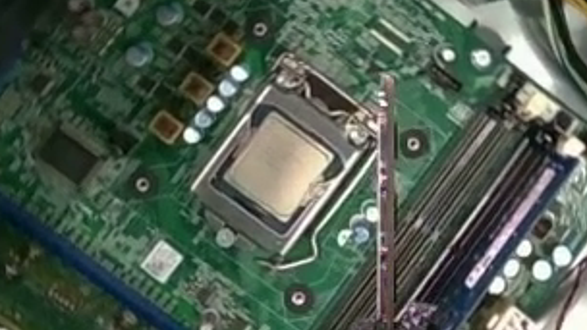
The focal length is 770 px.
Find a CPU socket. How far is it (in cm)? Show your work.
Location: (300, 149)
Edges: (239, 232), (341, 88)
Apparent size = √((341 - 239)² + (232 - 88)²) = 176 px
Real size ≈ 6.7 cm
Distance from the camera = focal length · real size / apparent size = 770 · 6.7 / 176 = 29.3 cm
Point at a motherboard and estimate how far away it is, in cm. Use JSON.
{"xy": [134, 232], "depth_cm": 29.6}
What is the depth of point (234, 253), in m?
0.298
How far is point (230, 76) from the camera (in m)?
0.295
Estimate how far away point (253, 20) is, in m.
0.300
